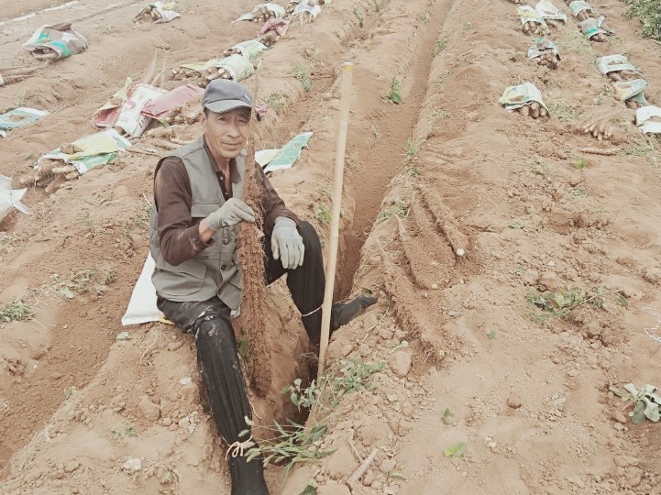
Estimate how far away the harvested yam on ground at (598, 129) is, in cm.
510.5
